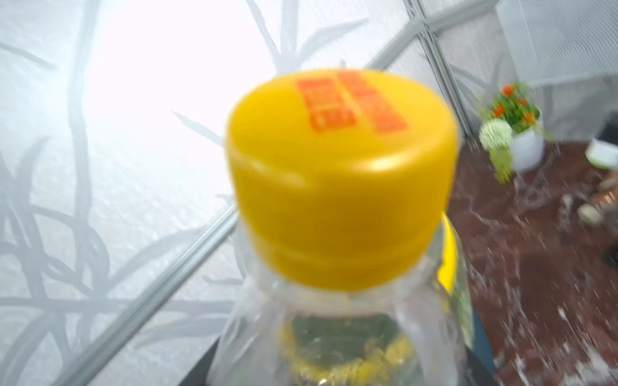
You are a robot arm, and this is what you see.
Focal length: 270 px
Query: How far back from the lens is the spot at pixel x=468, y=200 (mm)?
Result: That's 685 mm.
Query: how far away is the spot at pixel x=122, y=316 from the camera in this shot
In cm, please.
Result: About 54.2 cm from the camera.
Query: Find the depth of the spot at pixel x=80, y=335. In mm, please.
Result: The camera is 524 mm from the spot at pixel x=80, y=335.
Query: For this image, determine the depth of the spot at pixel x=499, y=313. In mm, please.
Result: About 485 mm.
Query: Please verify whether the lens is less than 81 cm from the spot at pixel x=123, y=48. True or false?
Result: true
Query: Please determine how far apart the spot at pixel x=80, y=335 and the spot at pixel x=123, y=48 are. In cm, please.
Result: About 45.9 cm apart.
